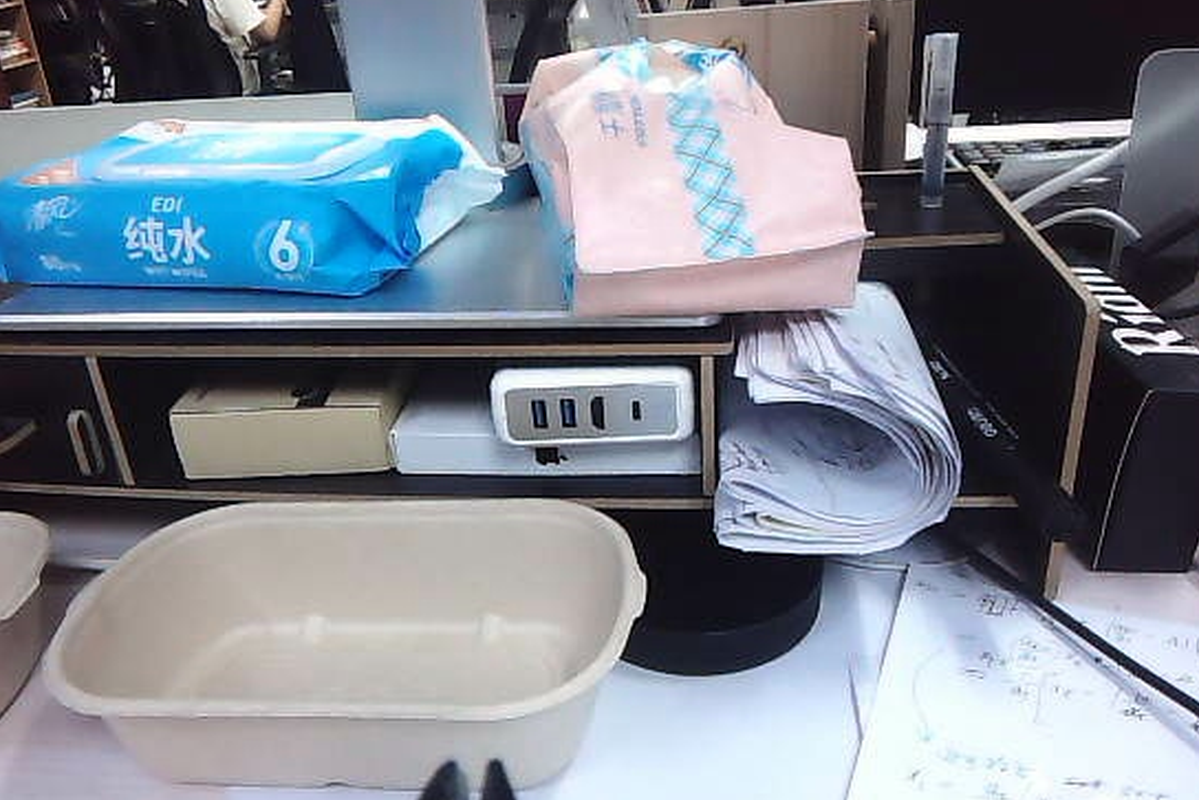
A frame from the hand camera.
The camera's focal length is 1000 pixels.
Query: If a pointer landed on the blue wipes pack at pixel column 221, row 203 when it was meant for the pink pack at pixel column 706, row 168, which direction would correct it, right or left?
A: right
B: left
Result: A
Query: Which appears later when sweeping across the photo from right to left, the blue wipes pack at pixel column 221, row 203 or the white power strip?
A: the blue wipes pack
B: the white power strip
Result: A
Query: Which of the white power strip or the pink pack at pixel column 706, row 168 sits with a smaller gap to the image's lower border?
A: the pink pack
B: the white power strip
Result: B
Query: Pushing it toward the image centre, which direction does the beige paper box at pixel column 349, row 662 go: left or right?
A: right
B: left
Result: A
